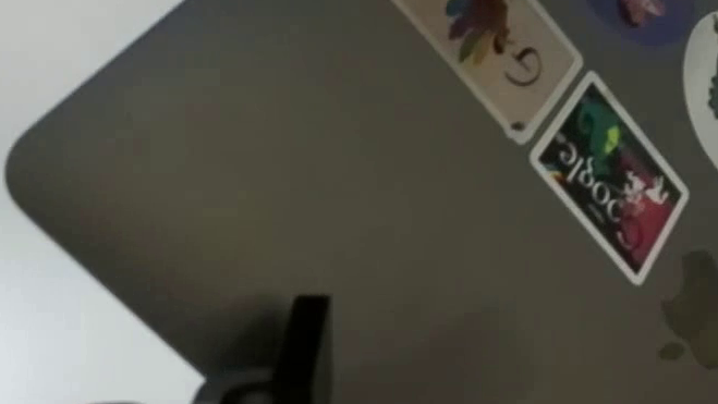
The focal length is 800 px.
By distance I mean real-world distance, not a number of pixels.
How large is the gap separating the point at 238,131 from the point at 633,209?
0.112 m

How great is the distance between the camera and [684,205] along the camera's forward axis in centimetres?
22.2

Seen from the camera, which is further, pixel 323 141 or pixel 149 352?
pixel 149 352

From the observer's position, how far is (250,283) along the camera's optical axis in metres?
0.147

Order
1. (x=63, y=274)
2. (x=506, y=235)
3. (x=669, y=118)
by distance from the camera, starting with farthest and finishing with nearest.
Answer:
(x=63, y=274) > (x=669, y=118) > (x=506, y=235)

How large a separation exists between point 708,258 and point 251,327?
0.142m

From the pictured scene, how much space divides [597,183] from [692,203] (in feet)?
0.131

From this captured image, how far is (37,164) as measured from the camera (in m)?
0.133

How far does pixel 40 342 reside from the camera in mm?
373

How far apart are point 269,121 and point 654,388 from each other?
0.118 metres

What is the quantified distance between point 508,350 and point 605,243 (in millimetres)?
45

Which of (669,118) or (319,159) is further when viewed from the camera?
(669,118)

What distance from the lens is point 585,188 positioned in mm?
201

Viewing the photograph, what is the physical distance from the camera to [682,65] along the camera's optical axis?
0.784 ft

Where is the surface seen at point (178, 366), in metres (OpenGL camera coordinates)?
(-0.082, -0.075, -0.366)

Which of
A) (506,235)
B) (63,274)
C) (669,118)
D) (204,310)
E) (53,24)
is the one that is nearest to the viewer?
(204,310)

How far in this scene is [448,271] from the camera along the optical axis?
0.563 ft

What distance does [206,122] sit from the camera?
15.1 cm

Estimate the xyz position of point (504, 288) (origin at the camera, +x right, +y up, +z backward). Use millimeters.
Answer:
(33, -20, -179)

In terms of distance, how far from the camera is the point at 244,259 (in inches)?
5.82

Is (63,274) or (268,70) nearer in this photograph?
(268,70)

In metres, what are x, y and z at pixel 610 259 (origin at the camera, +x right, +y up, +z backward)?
(0.064, -0.015, -0.200)
